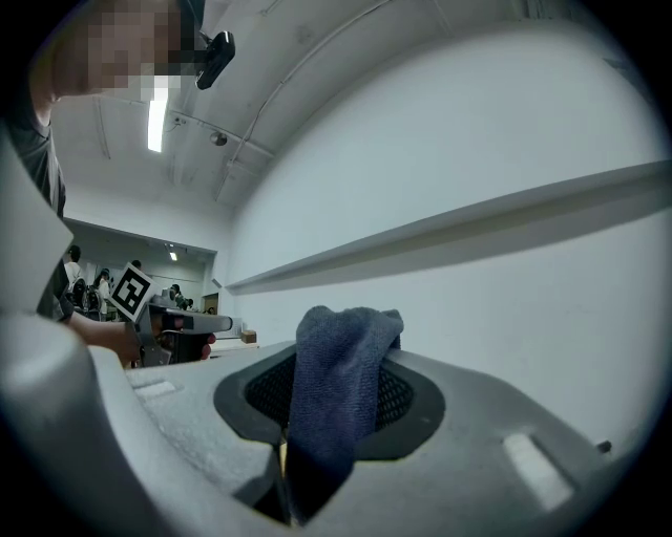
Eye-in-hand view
(1) Could you tell me how far apart pixel (x=424, y=189) and pixel (x=407, y=374) really are? [mm]
Solution: Somewhere around 655 mm.
(2) Find how much deeper pixel (x=232, y=198) is than pixel (x=458, y=337) in this image. [mm]
Solution: The gap is 2199 mm.
(3) Tell me: pixel (x=320, y=239) or pixel (x=424, y=189), which is nearer the camera?
Solution: Should be pixel (x=424, y=189).
(4) What distance separates pixel (x=232, y=198) from pixel (x=458, y=337)? [mm]
Solution: It's about 3671 mm.
